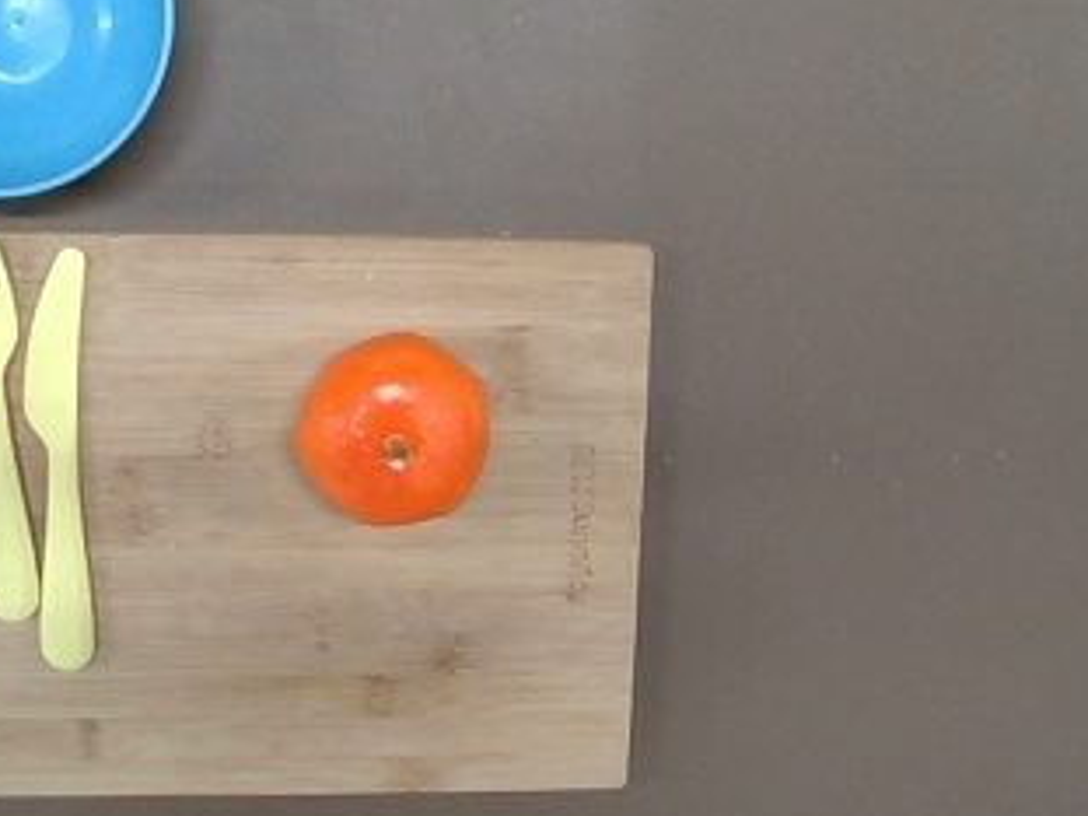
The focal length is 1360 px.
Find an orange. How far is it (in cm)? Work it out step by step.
Location: (393, 429)
Endpoints: (327, 365), (464, 501)
Size in pixels = √((464 - 327)² + (501 - 365)²) = 193 px
Actual size ≈ 7.3 cm
Depth = focal length × actual size / size in pixels = 1360 × 7.3 / 193 = 51.4 cm
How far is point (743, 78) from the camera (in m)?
0.562
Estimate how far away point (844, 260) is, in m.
0.577
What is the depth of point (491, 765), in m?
0.584
